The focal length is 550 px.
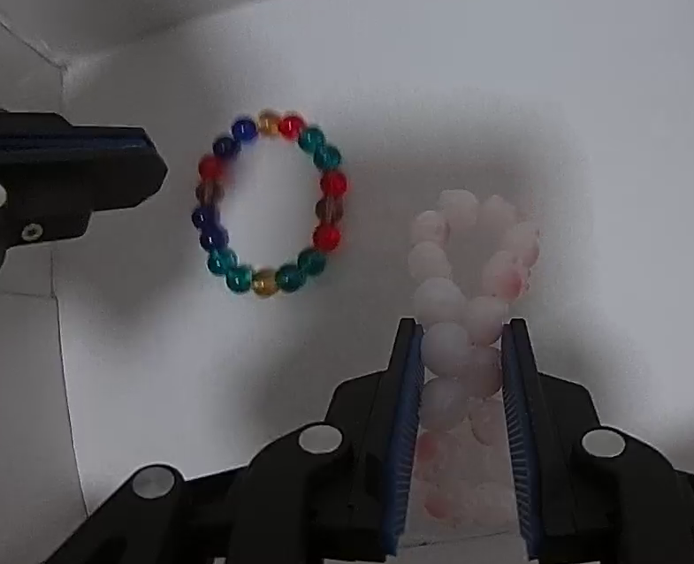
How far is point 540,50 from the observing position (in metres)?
0.181

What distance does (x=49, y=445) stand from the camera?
19.9cm

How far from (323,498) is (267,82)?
0.170m

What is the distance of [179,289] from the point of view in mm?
204

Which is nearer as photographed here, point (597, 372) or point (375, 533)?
point (375, 533)

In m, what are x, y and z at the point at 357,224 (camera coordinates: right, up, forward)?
(0.004, 0.020, 0.190)

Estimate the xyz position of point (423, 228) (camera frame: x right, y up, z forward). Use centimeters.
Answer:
(1.8, 1.3, 13.1)

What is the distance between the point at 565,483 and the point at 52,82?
26.3cm

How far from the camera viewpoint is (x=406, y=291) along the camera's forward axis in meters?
0.184

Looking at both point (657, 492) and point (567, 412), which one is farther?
point (567, 412)

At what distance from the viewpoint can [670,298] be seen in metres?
0.163

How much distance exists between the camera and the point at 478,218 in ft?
0.426

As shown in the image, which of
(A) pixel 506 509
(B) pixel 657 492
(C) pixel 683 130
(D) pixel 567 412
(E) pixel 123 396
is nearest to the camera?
(B) pixel 657 492

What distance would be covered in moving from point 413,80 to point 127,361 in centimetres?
15.7

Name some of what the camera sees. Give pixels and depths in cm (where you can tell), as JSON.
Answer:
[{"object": "coloured ring", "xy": [270, 203]}, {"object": "pink beads", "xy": [471, 283], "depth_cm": 12.6}]

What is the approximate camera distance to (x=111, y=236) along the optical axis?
8.45 inches

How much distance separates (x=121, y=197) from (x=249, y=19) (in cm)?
12.4

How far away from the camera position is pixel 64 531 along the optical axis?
0.629ft
